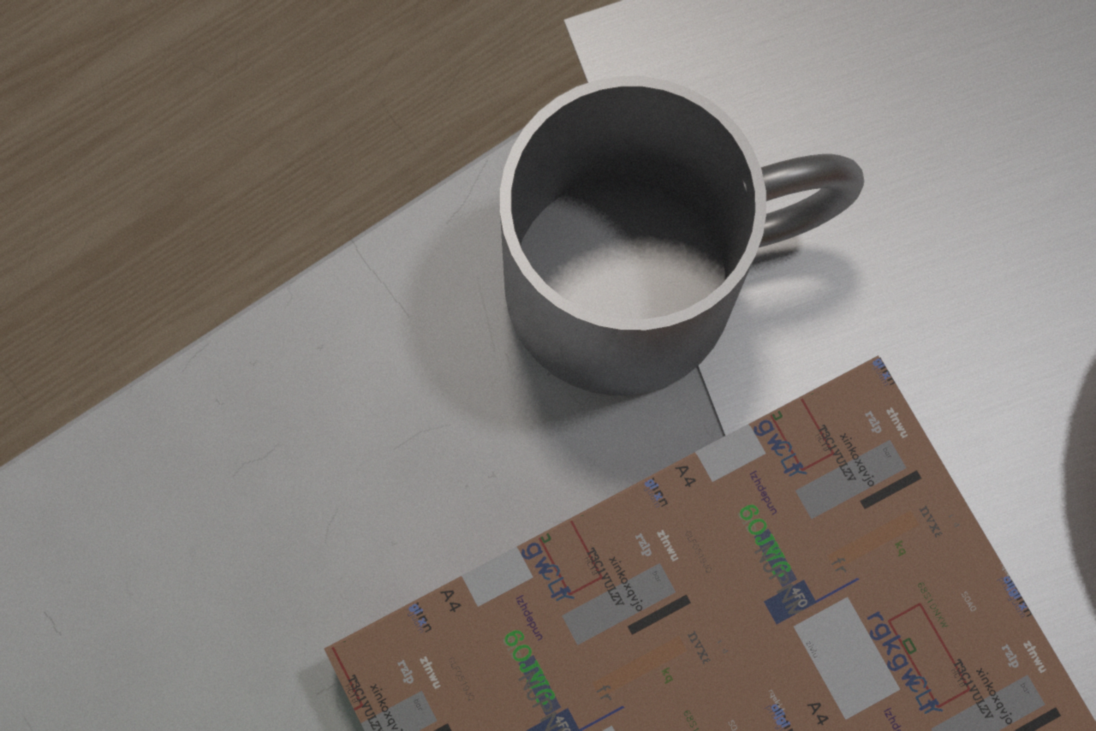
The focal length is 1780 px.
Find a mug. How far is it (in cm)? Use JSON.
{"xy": [643, 228], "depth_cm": 58.0}
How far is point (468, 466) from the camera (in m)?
0.568
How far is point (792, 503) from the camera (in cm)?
53.6
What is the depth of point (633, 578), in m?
0.530
